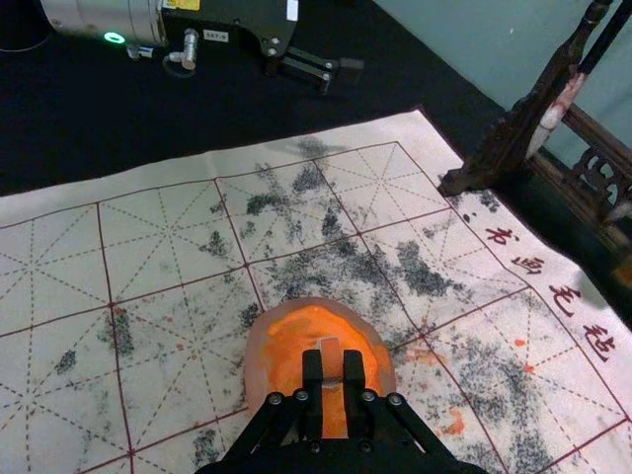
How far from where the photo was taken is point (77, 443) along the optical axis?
0.217 metres

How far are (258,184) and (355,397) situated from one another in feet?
0.819

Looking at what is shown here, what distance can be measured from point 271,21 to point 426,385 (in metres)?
0.273

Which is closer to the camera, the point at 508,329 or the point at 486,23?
the point at 508,329

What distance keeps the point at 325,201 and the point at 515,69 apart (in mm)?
288

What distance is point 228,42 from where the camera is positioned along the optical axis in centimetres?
28.7

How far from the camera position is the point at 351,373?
14.6 cm

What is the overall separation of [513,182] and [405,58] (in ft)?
0.810

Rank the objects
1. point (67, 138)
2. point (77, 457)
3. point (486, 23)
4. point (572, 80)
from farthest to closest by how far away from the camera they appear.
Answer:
point (486, 23)
point (67, 138)
point (572, 80)
point (77, 457)

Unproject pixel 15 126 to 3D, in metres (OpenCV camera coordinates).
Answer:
(-0.287, -0.106, 0.371)

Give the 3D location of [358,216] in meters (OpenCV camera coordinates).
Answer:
(0.040, -0.018, 0.340)

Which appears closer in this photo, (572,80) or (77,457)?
(77,457)

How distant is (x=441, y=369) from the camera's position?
0.257m

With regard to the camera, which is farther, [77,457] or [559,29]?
[559,29]

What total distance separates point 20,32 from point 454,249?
37.0cm

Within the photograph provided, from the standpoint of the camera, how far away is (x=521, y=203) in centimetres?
36.6

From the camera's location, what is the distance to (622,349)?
0.905 ft

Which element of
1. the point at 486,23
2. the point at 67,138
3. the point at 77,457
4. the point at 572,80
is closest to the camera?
the point at 77,457

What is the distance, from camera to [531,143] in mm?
308

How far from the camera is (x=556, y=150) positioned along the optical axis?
16.02 inches

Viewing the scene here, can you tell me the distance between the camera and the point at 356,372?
0.146 meters

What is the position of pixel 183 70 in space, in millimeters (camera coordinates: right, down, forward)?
(-103, -132, 305)

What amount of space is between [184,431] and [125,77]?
1.260 ft
